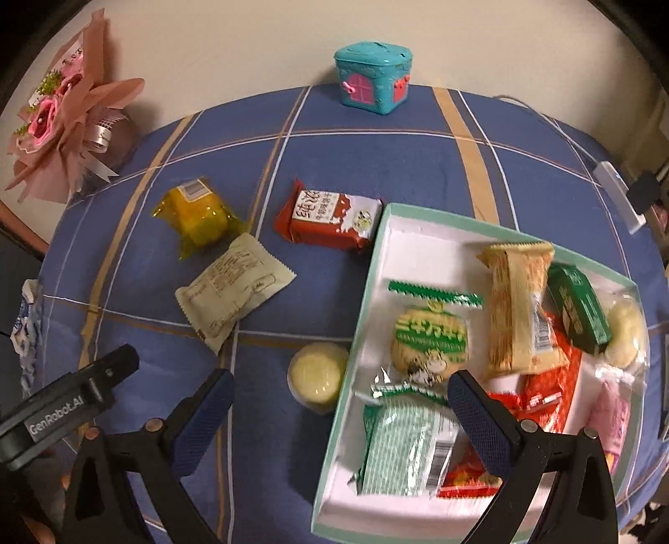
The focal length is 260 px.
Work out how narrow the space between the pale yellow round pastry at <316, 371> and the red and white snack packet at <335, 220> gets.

About 0.069 meters

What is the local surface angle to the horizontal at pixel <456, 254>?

About 2 deg

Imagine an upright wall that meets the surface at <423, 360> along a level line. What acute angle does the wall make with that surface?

About 81 deg

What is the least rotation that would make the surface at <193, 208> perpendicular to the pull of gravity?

About 12 deg

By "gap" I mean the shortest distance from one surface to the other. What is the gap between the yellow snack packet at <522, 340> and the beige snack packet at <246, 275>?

About 0.139 meters

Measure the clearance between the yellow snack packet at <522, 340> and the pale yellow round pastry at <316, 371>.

About 0.092 meters

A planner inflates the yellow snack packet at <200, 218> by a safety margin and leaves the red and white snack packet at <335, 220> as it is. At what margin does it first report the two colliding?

About 0.039 meters

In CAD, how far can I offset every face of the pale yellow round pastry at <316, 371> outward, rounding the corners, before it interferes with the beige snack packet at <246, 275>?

About 0.051 meters

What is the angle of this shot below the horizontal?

About 65 deg

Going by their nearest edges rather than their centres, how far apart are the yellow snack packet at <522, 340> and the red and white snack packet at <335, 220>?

About 0.079 meters

